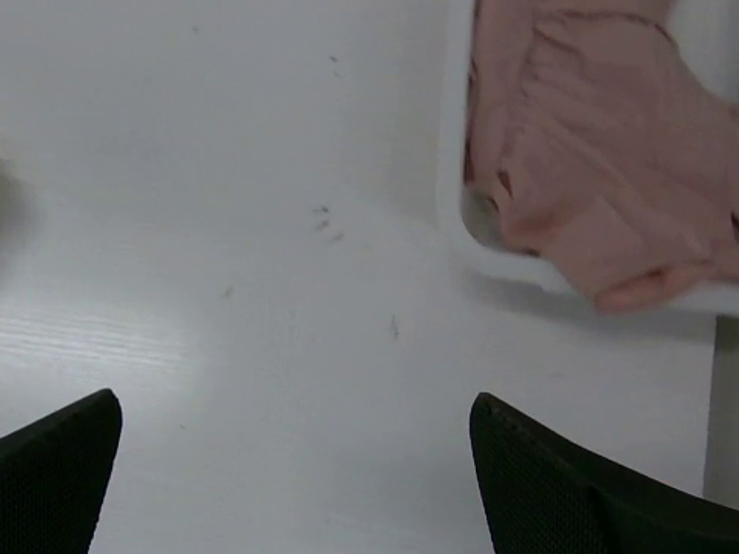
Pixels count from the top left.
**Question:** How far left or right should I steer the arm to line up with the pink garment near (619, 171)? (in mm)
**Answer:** 190 right

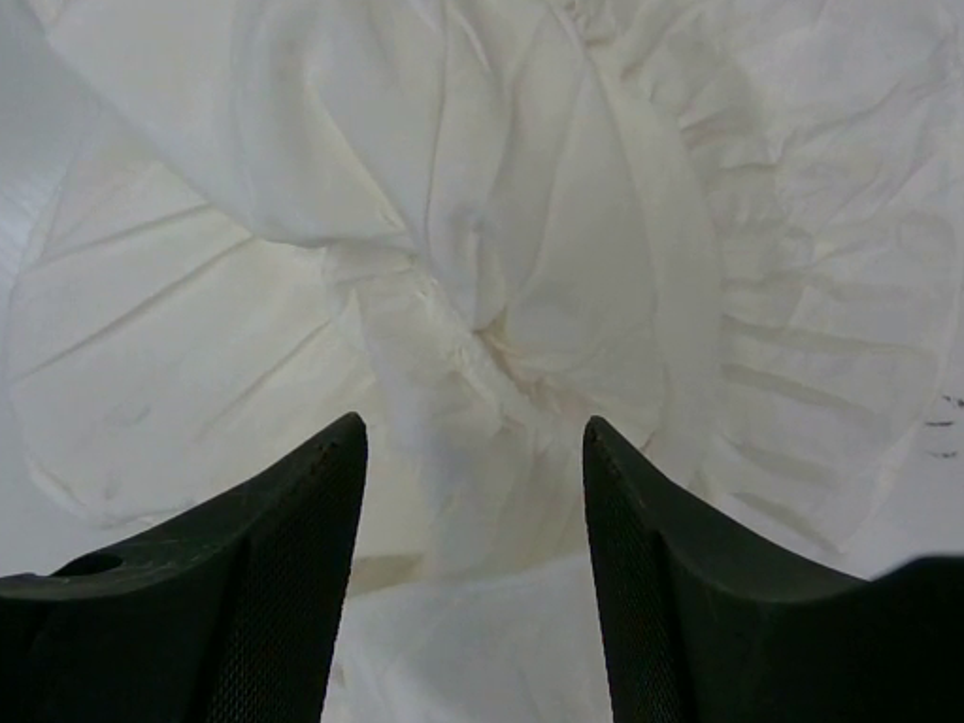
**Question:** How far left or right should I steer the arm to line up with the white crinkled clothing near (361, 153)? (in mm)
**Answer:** 27 left

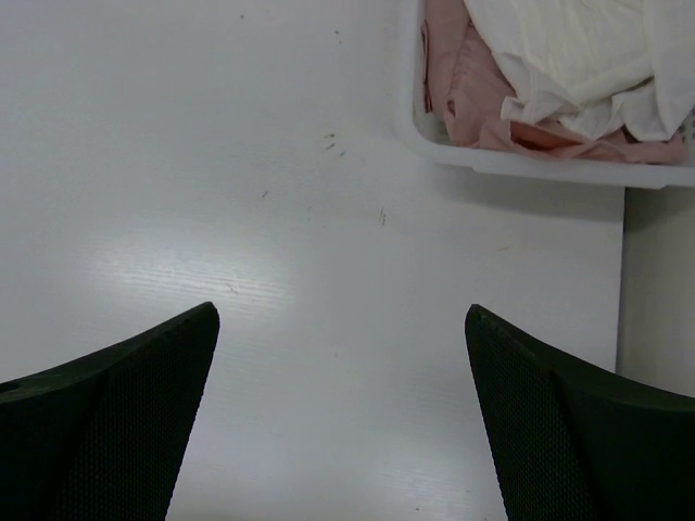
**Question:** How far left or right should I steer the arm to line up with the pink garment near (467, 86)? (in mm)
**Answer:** 96 right

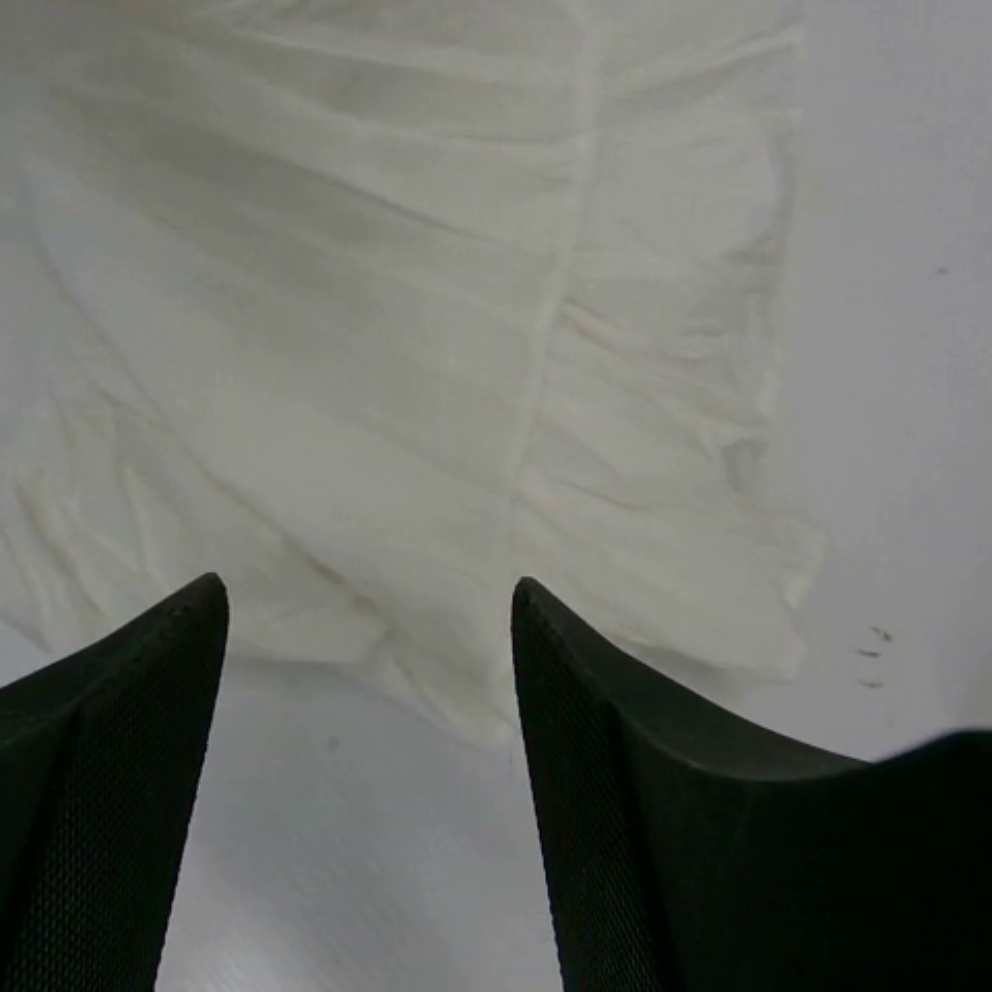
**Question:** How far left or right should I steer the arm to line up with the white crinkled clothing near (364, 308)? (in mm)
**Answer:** 8 left

